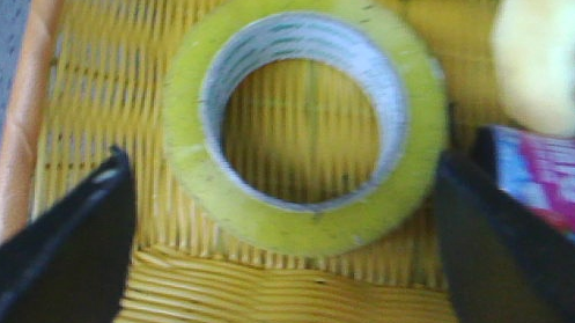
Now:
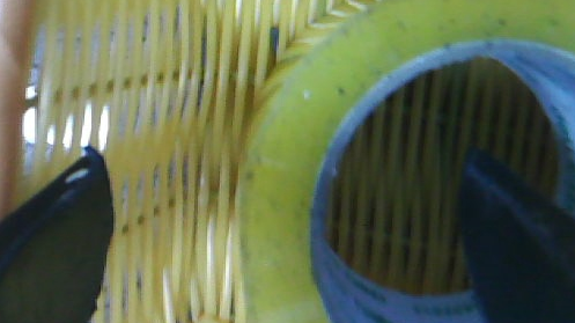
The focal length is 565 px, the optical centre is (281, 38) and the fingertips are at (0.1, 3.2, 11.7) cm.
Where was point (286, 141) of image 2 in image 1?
[185, 66]
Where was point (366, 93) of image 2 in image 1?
[227, 40]
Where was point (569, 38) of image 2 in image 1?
[324, 6]
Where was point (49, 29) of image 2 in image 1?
[66, 30]
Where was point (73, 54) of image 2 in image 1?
[76, 49]
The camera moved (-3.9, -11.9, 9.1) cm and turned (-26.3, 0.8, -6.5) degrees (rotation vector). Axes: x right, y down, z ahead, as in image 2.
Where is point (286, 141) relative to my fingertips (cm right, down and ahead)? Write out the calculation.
Match in image 1: (185, 66)
Lens distortion: small
With the camera's turn undone = (185, 66) rotated by (26.3, -0.8, 6.5) degrees = (180, -220)
Disparity in y = -220 - 141 = -361 px
Pixels from centre = -220 - 38 = -258 px
Depth = (focal length * move down - pixels from centre * move ahead) / disparity = (565 * (-11.9) - (-258) * 9.1) / (-361) = (-6723.5 - (-2347.8)) / (-361) = -4375.7 / (-361) = 12.1 cm
Right of the camera = (x - centre x) * depth / focal length = (286 - 281) * 12.1 / 565 = 0.1 cm
Down from the camera = (y - centre y) * depth / focal length = (141 - 38) * 12.1 / 565 = 2.2 cm
Offset = (right, down, depth) - fingertips = (0.1, 2.2, 12.1) - (0.1, 3.2, 11.7) = (0.0, -1.0, 0.4) cm
Between the fingers? maybe
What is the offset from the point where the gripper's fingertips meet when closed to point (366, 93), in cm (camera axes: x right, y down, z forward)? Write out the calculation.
Match in image 1: (227, 40)
Lens distortion: small
With the camera's turn undone = (227, 40) rotated by (26.3, -0.8, 6.5) degrees = (228, -246)
Disparity in y = -246 - 93 = -339 px
Pixels from centre = -246 - 38 = -284 px
Depth = (focal length * move down - pixels from centre * move ahead) / disparity = (565 * (-11.9) - (-284) * 9.1) / (-339) = (-6723.5 - (-2584.4)) / (-339) = -4139.1 / (-339) = 12.2 cm
Right of the camera = (x - centre x) * depth / focal length = (366 - 281) * 12.2 / 565 = 1.8 cm
Down from the camera = (y - centre y) * depth / focal length = (93 - 38) * 12.2 / 565 = 1.2 cm
Offset = (right, down, depth) - fingertips = (1.8, 1.2, 12.2) - (0.1, 3.2, 11.7) = (1.7, -2.0, 0.5) cm
Between the fingers? maybe
